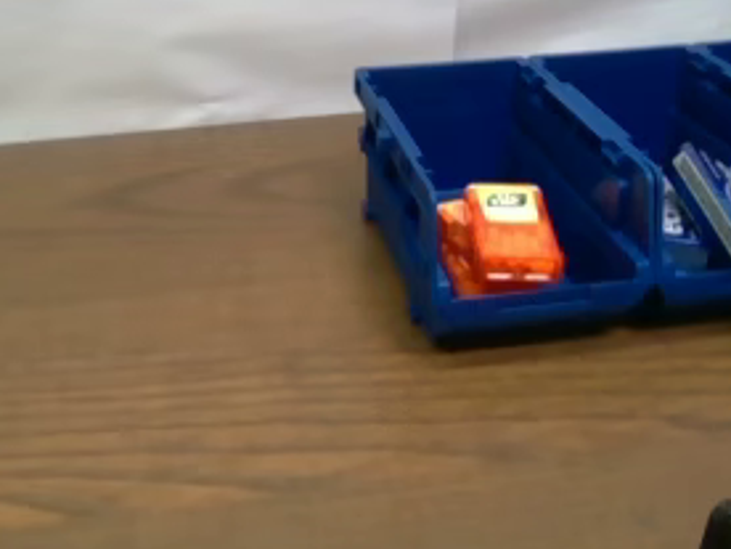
The depth of the surface at 361,494 is 33.2 centimetres.
The depth of the surface at 125,438 is 35.0 centimetres.
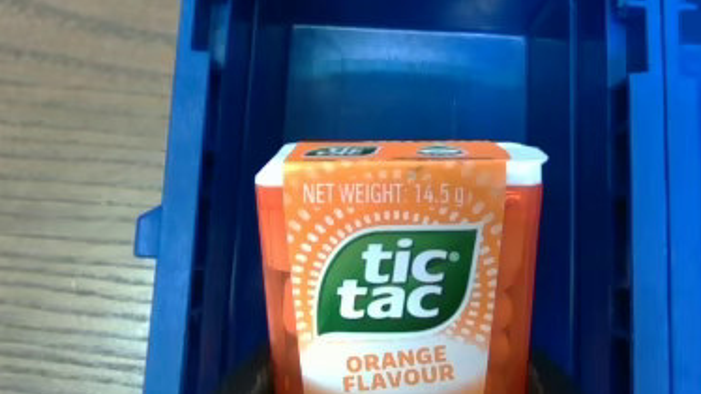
The depth of the surface at 345,272 is 8.2 centimetres.
The depth of the surface at 486,117 is 19.9 centimetres.
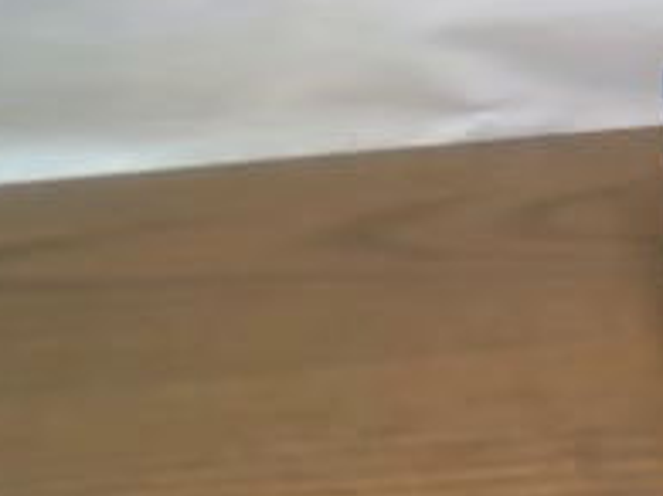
The depth of the surface at 192,344 is 48.1 centimetres.
The depth of the surface at 168,467 is 41.0 centimetres.
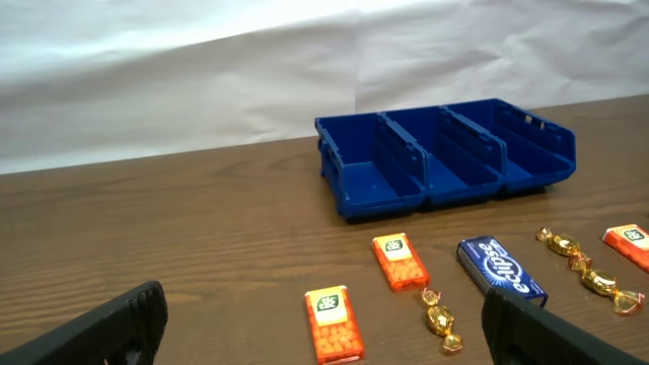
The depth of the surface at 66,125 is 54.5 centimetres.
The depth of the surface at 350,92 is 59.3 centimetres.
